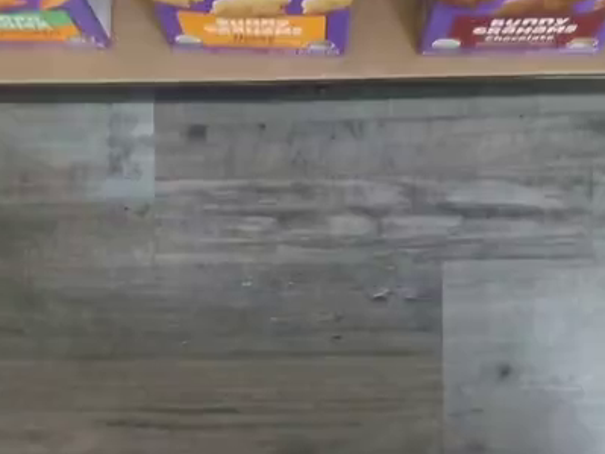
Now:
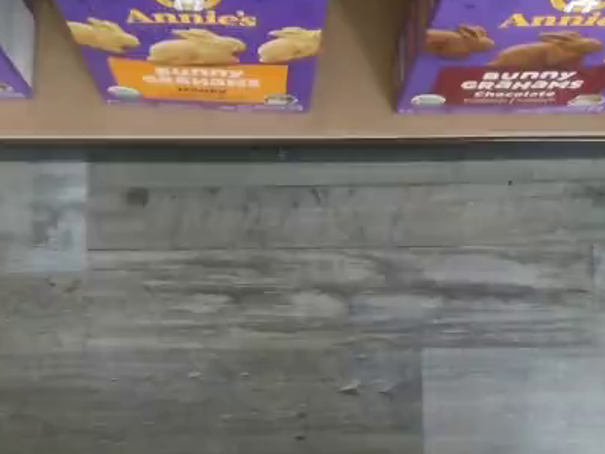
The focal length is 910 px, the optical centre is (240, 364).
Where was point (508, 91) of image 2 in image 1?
[513, 36]
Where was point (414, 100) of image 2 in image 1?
[435, 44]
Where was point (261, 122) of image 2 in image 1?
[304, 64]
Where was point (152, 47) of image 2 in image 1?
[214, 2]
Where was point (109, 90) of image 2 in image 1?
[176, 39]
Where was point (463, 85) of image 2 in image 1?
[474, 31]
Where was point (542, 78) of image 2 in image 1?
[540, 24]
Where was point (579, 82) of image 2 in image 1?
[573, 27]
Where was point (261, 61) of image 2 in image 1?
[304, 13]
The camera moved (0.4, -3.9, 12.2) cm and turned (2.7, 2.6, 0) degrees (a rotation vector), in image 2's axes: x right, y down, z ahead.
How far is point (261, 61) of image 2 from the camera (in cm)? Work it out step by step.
Same point in image 1: (304, 13)
Lens distortion: small
Corrected for the turn = (304, 13) rotated by (-2.7, -2.6, 0) degrees = (262, 62)
Parallax in x = 262 - 261 = 1 px, too small to triangulate
Depth ≈ 52.5 cm
